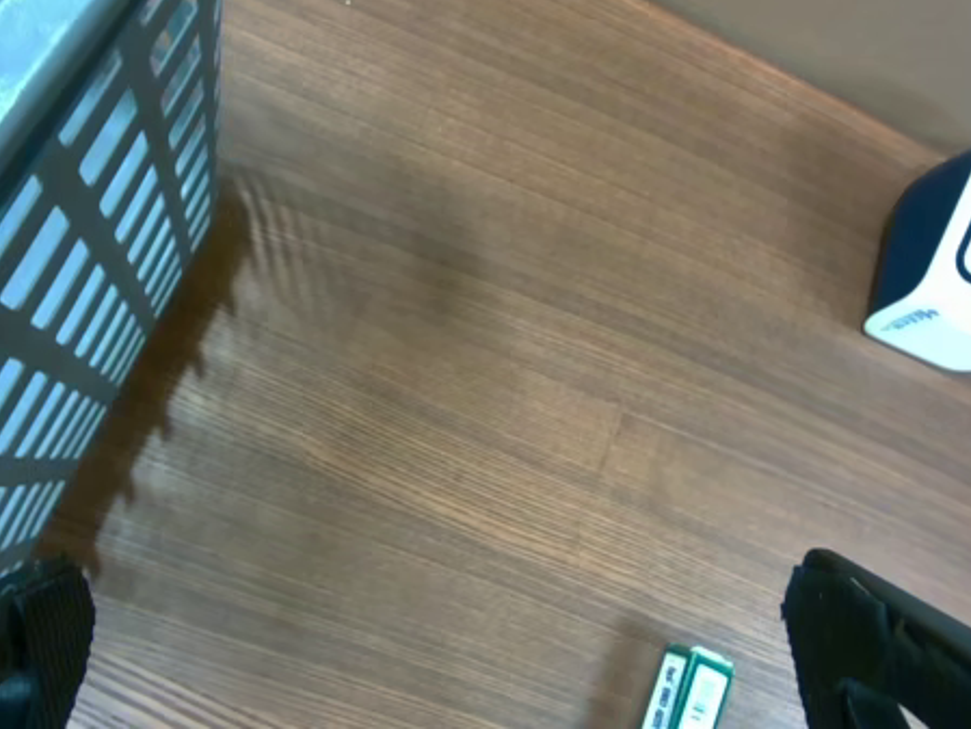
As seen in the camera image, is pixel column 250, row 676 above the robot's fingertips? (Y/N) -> N
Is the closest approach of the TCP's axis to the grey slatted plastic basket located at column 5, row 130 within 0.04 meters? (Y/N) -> N
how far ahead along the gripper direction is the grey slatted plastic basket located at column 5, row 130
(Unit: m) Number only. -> 0.040
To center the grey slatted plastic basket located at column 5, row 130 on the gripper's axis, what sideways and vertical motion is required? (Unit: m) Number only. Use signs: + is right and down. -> (-0.066, -0.054)
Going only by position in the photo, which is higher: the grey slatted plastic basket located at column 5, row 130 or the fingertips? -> the grey slatted plastic basket located at column 5, row 130
